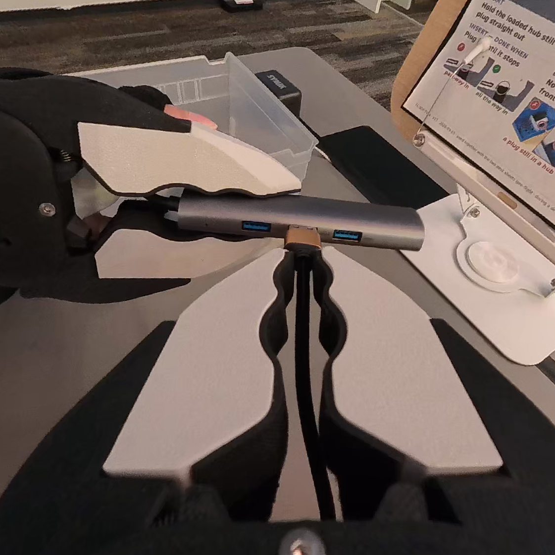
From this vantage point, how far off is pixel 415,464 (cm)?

6.3 centimetres.

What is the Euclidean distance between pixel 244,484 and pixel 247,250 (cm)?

12.8 centimetres.

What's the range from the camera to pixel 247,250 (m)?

0.191 metres.

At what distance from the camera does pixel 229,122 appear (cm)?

57.6 centimetres.

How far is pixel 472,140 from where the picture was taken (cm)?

33.7 centimetres.

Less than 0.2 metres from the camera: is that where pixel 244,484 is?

Yes.

